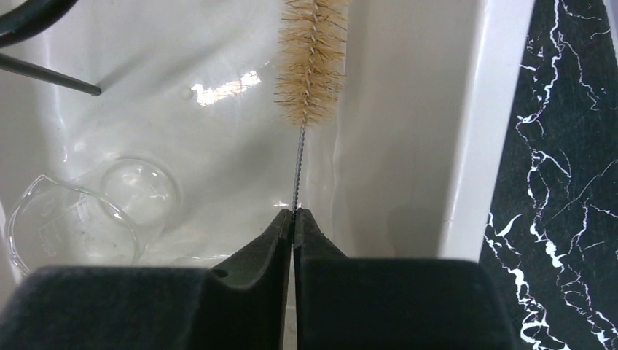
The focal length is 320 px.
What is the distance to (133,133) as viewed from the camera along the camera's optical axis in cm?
19.9

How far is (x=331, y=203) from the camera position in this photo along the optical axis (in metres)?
0.220

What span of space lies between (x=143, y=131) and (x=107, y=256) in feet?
0.315

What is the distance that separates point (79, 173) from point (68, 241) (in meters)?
0.053

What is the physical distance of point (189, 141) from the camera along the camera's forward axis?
0.667 feet

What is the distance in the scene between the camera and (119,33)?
0.597ft

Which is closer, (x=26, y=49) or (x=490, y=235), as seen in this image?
(x=26, y=49)

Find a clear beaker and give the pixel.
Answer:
(73,226)

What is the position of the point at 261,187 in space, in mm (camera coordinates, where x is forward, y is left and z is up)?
(216, 33, -6)

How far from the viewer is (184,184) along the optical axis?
212 millimetres

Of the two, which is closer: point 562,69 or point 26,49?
point 26,49

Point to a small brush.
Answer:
(310, 65)

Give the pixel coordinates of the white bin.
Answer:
(409,146)

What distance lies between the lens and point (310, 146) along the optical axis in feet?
0.687

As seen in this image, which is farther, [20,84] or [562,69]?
[562,69]

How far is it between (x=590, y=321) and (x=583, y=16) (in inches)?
10.22

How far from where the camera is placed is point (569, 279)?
0.876ft

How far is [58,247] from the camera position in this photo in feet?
0.714

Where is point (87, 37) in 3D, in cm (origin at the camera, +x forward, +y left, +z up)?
(18.1, 12.9, 8.2)

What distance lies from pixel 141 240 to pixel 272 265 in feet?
0.580
